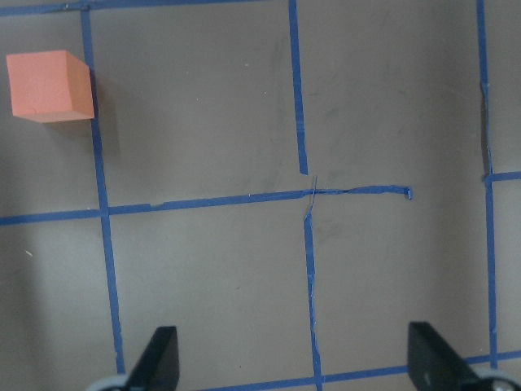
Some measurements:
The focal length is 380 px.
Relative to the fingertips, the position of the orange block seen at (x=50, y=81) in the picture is higher.
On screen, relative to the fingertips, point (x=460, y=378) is lower.
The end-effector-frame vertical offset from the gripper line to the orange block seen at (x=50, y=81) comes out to 5.9 inches up.
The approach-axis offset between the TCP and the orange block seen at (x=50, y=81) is 9.3 inches.
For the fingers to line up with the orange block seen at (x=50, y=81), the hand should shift 9.0 inches to the left.
